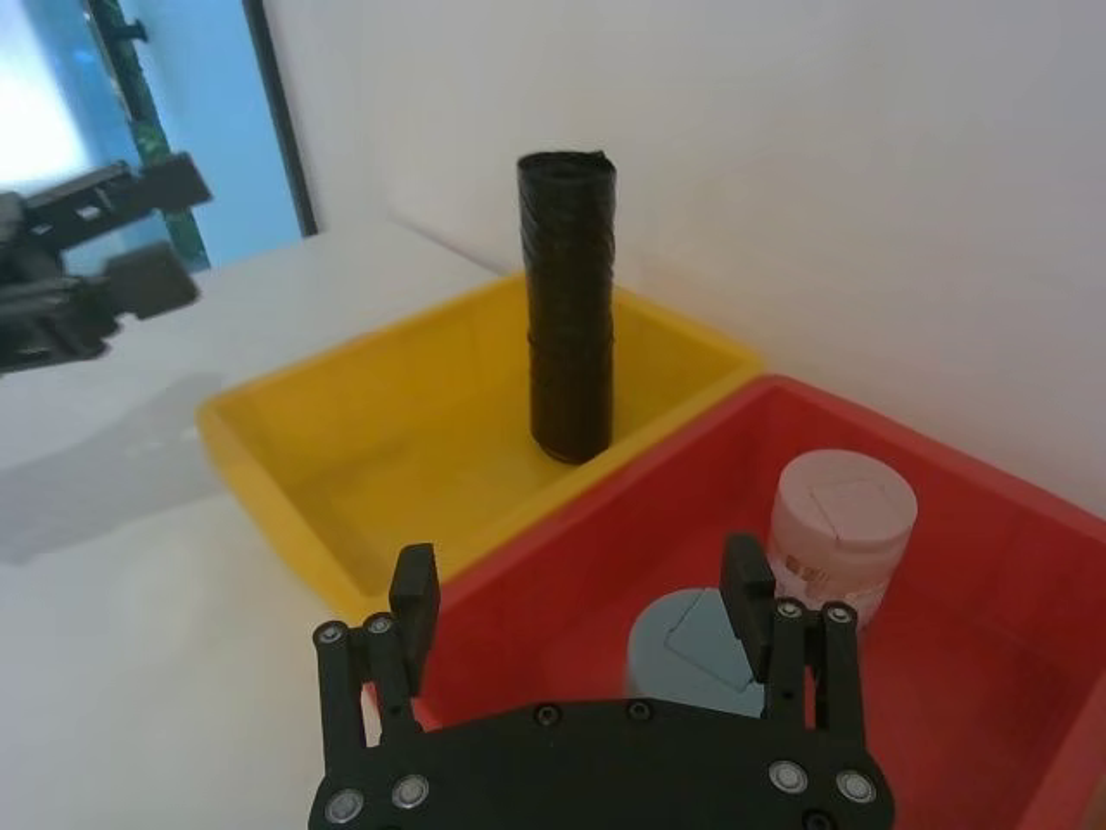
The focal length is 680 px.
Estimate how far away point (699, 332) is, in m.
0.369
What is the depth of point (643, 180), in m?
0.426
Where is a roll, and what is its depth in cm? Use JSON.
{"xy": [571, 312], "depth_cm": 32.2}
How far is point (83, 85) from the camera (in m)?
1.695
